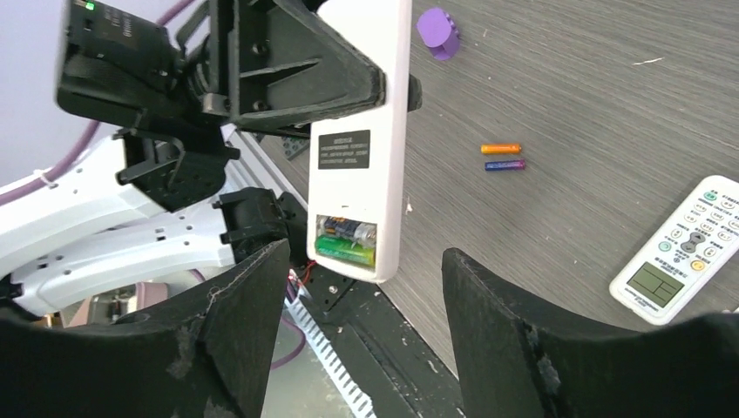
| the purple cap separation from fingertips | 424 mm |
